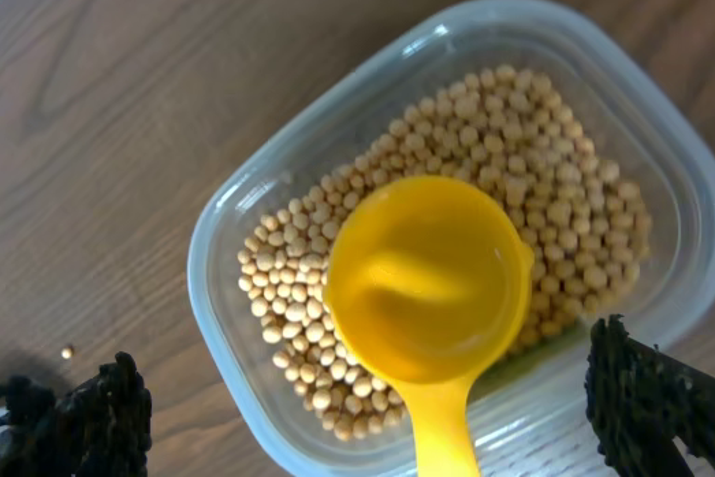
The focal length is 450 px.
Q1. From the tips of the fingers, how far is it to the yellow scoop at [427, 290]? Write numbers in words.
A1. Six centimetres

